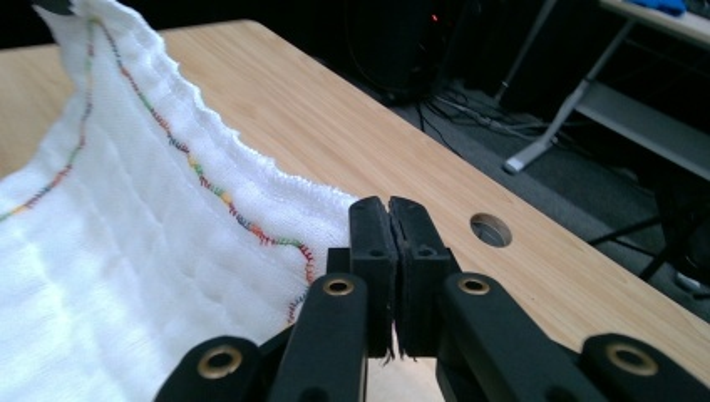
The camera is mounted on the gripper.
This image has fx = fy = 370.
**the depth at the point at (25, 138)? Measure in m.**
Estimated at 0.354 metres.

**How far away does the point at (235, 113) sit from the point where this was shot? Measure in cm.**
Close to 45.5 centimetres.

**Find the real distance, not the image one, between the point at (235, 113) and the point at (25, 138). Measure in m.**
roughly 0.206 metres

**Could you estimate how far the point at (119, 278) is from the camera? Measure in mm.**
252 millimetres.

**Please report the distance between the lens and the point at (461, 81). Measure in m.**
Roughly 2.272 metres from the viewpoint.

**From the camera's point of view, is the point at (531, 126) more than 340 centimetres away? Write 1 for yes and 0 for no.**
0

